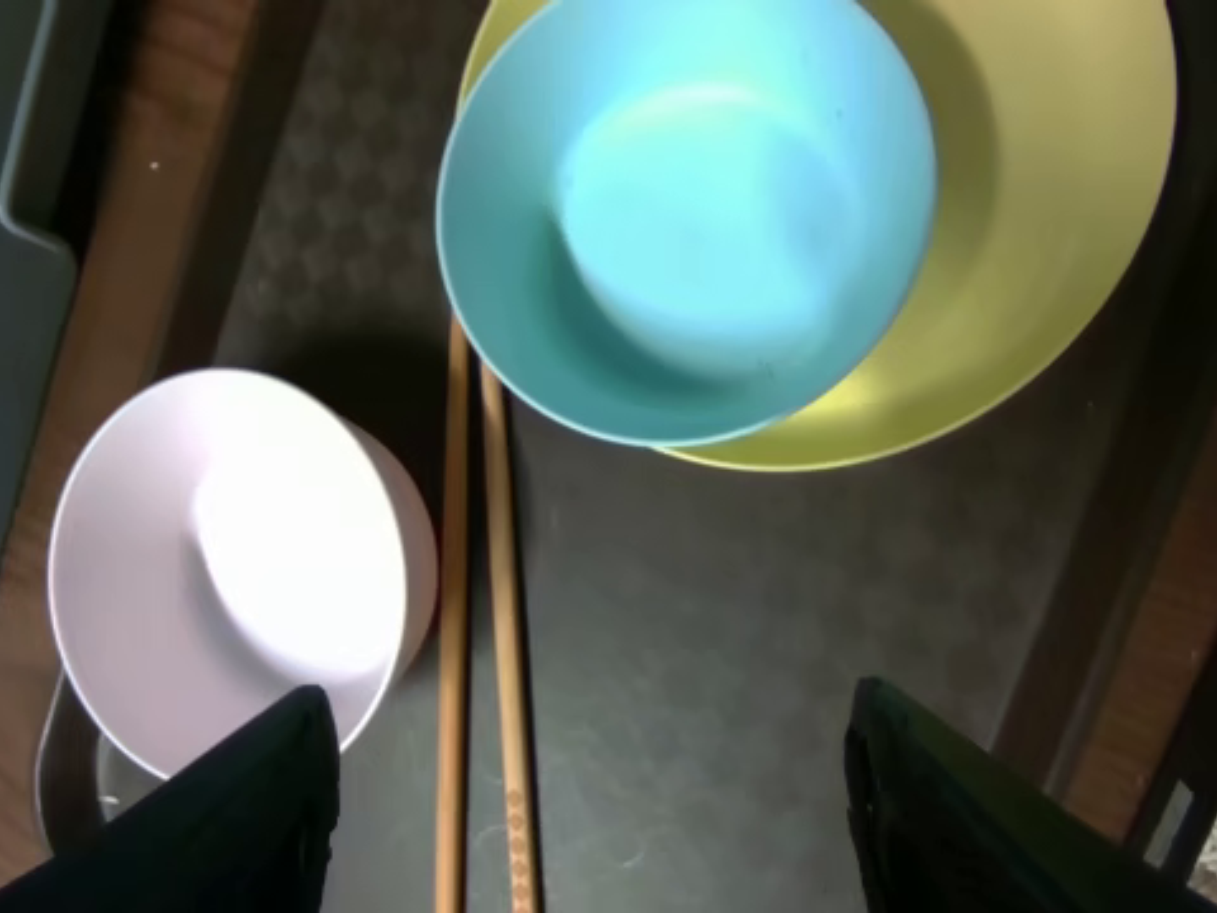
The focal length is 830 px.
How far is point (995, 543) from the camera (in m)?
0.221
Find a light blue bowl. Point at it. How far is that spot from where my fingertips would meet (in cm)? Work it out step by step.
Where the fingertips would meet: pixel (573, 755), depth ~ 9.5 cm
Light blue bowl: pixel (688, 188), depth ~ 24.3 cm
Forward = object depth - fingertip depth = 24.3 - 9.5 = 14.8 cm
Right of the fingertips ~ 3.4 cm
Down from the fingertips ~ -11.3 cm
Distance = sqrt(forward**2 + right**2 + down**2) = sqrt(14.8**2 + 3.4**2 + (-11.3)**2) = 18.9 cm
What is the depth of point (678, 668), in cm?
24.3
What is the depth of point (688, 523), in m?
0.243
